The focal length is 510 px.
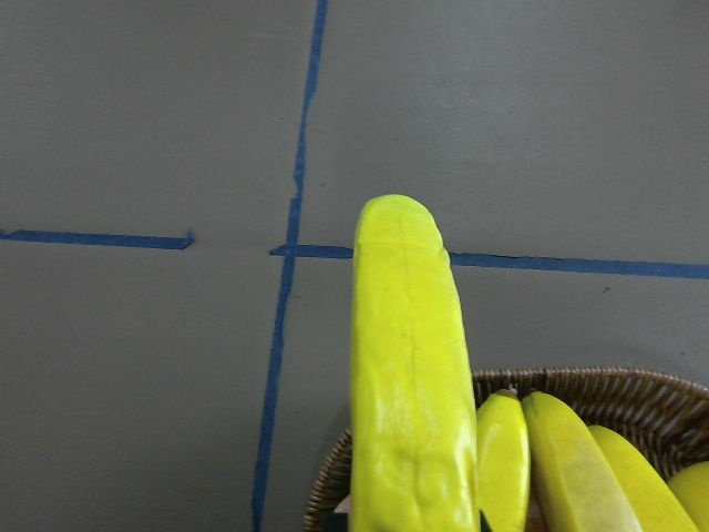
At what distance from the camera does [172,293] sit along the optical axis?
16.69 inches

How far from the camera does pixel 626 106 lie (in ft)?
1.336

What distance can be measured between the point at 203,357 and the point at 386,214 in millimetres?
297

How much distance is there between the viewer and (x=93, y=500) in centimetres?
39.3

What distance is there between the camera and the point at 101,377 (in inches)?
16.35

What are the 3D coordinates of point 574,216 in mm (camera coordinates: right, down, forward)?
(167, -36, 392)

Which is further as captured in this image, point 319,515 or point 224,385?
point 224,385

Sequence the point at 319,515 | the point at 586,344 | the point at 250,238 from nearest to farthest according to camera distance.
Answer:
the point at 319,515 → the point at 586,344 → the point at 250,238

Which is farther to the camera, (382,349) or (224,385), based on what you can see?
(224,385)

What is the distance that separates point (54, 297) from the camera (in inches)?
17.26

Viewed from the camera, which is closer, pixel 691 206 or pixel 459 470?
pixel 459 470

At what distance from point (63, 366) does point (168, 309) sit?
0.099 meters

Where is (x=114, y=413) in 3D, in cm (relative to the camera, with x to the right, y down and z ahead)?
(-19.2, 11.9, 40.7)

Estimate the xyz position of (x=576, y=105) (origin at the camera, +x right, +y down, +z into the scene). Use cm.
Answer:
(17.8, -12.8, 41.3)

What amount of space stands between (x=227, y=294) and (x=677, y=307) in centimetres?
33.8

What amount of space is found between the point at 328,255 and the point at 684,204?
27.2cm

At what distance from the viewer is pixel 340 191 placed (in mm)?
424

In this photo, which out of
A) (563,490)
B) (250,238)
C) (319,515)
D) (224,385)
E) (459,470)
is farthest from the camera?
(250,238)

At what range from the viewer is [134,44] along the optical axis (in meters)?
0.492

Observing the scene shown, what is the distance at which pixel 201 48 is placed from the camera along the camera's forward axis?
0.480 m

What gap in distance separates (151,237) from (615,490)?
0.382 meters

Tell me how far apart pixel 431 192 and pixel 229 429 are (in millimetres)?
243

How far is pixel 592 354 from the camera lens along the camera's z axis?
0.366m
